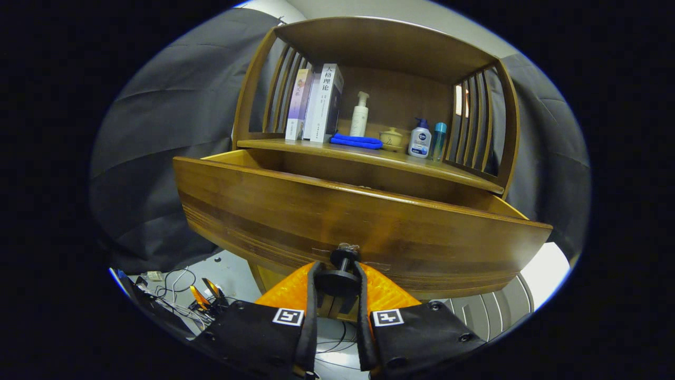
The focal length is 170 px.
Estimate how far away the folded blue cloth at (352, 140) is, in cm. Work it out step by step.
Real size: about 13.7 cm
Edge pixels: (330, 138), (383, 145)
Size in pixels = sqrt((383 - 330)^2 + (145 - 138)^2) = 53 px
Depth = focal length * real size / size in pixels = 170 * 13.7 / 53 = 43.9 cm
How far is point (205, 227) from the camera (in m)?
0.192
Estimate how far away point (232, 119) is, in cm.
69.6
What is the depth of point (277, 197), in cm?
15.0
